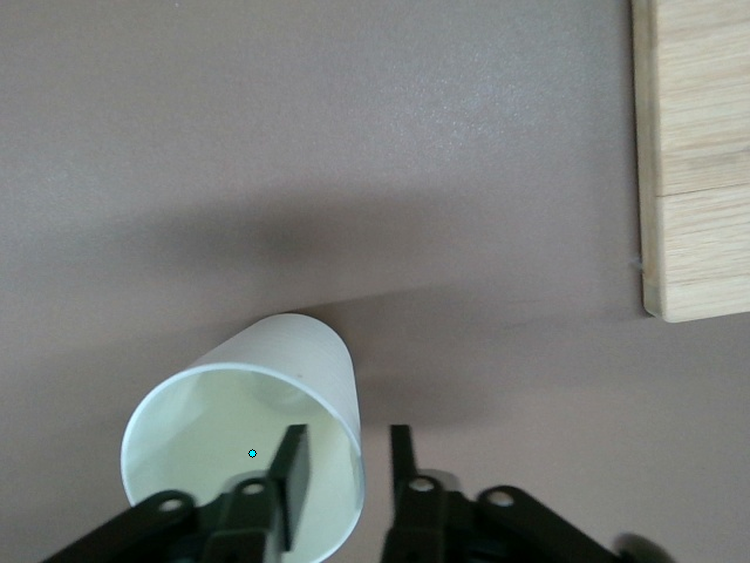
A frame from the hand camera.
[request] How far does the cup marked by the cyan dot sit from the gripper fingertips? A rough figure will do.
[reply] 5 centimeters
